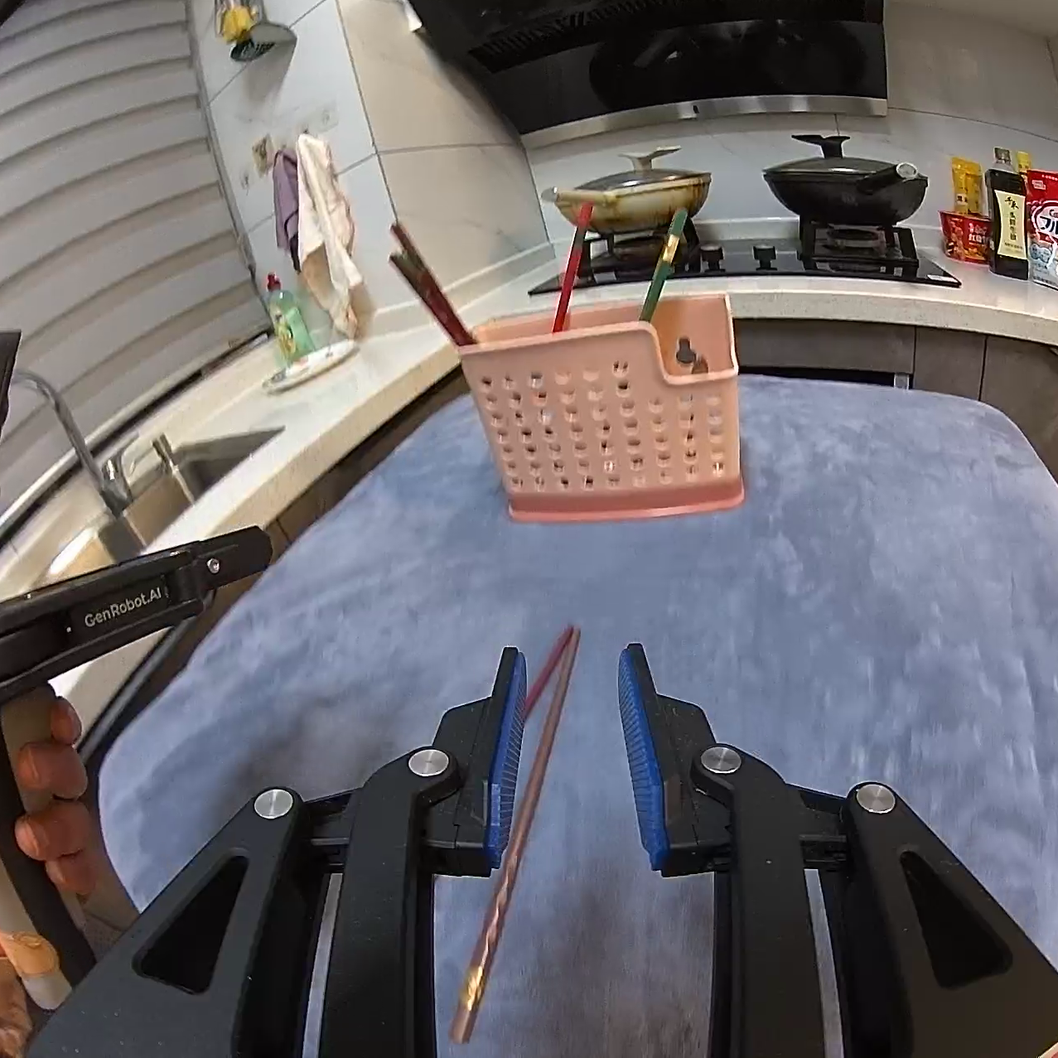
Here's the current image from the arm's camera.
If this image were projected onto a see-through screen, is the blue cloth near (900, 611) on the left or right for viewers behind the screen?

left

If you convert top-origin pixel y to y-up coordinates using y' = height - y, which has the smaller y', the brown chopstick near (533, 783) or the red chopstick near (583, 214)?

the brown chopstick

